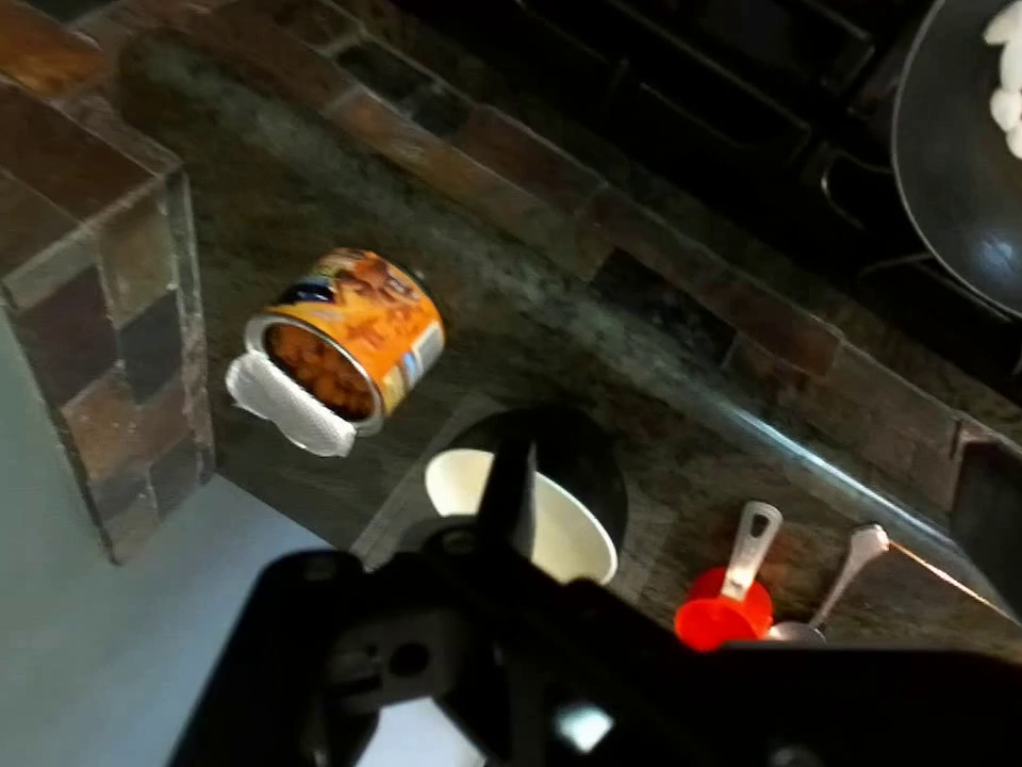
The estimated width of the orange can is 79mm.
The bowl is at a depth of 427mm.
As far as I can tell, the orange can is 395mm from the camera.
Seen from the camera, the spoon lies at a depth of 432mm.
